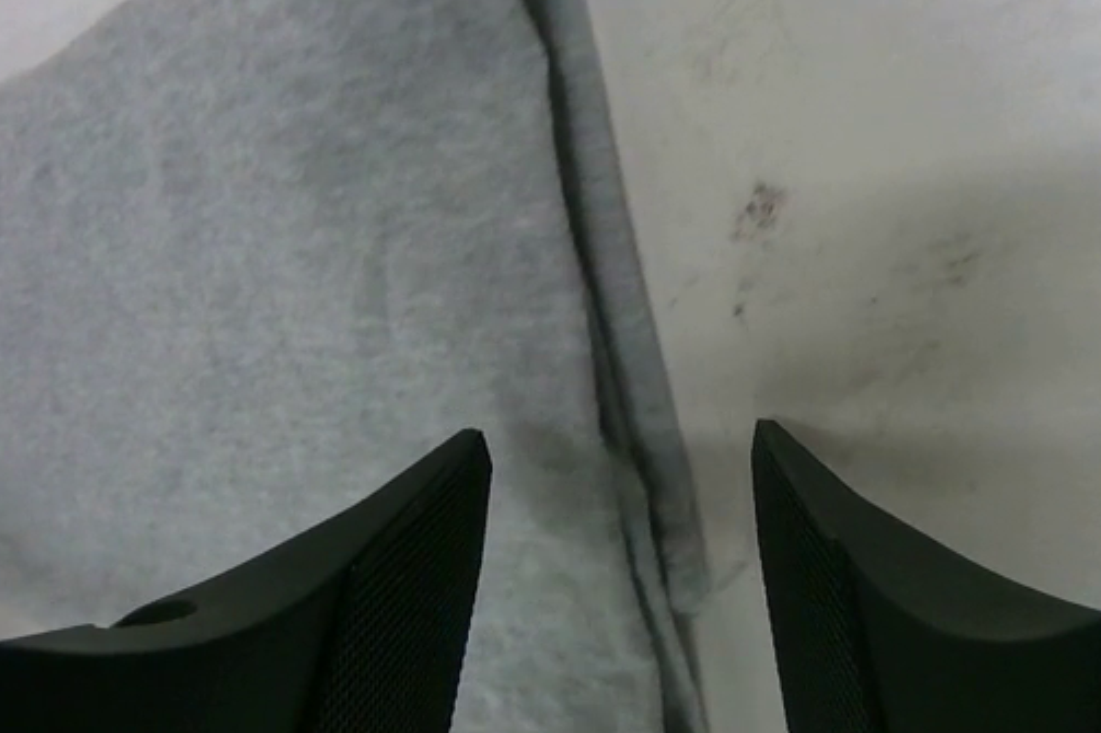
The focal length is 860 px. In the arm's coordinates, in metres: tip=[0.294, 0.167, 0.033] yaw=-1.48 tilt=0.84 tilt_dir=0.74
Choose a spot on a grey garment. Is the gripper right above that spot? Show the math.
Grey garment: pixel (296, 226)
Spot straight below the gripper: (666, 418)
Offset right in the image ≈ -0.098 m
Offset up in the image ≈ 0.032 m
Image right, in the arm's axes = (cos(yaw), sin(yaw)) = (cos(-1.48), sin(-1.48)) = (0.091, -0.996)
Image up, in the arm's axes = (-sin(yaw), cos(yaw)) = (0.996, 0.091)
Move = offset right × image right + offset up × image up = -0.098 × (0.091, -0.996) + 0.032 × (0.996, 0.091) = (0.023, 0.101) m
New position = tip + move = (0.294, 0.167) + (0.023, 0.101) = (0.317, 0.268) m
Length of the move = √(0.023² + 0.101²) = 0.104 m
Lined up (within 0.02 m)? 0.104 ≥ 0.02, so no
